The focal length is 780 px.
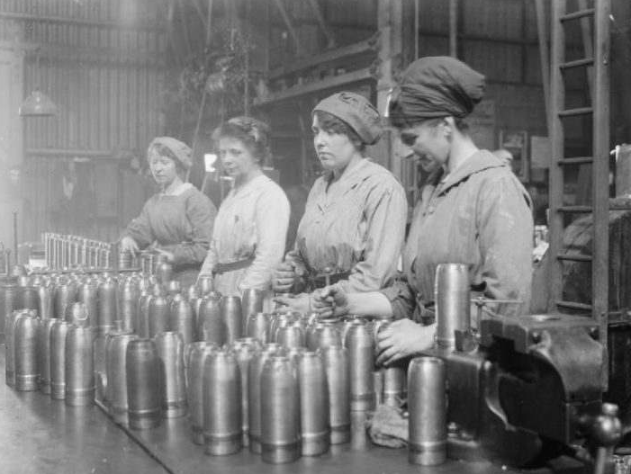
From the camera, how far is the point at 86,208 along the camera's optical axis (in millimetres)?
13960

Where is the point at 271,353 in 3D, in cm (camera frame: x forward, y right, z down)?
(177, -10, 26)

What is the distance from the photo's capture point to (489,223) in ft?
7.23

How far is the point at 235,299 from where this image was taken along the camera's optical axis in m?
2.68

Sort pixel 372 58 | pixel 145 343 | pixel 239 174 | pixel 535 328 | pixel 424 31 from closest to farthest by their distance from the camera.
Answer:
pixel 535 328 < pixel 145 343 < pixel 239 174 < pixel 372 58 < pixel 424 31

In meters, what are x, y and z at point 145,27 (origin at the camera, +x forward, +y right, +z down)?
(14.60, -3.18, -3.92)

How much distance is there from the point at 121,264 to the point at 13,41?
10.6 meters

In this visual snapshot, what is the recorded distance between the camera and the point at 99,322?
3.13 meters

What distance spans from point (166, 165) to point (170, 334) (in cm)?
338

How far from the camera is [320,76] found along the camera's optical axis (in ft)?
30.2

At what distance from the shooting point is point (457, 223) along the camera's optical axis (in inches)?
89.6

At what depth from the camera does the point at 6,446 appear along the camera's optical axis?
1942 millimetres

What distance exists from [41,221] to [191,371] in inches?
515

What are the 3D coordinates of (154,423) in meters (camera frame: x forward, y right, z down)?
(1.99, -0.41, 0.48)

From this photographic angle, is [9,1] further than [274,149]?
Yes

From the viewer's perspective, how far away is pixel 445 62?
2279mm

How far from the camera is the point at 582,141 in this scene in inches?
505

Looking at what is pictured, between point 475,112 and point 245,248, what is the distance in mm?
8405

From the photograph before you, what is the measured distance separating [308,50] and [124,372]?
10.1 metres

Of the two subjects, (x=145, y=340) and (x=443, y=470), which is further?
(x=145, y=340)

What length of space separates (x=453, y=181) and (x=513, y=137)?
1053cm

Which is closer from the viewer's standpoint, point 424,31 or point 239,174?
point 239,174

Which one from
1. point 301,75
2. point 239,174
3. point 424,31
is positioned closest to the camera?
point 239,174
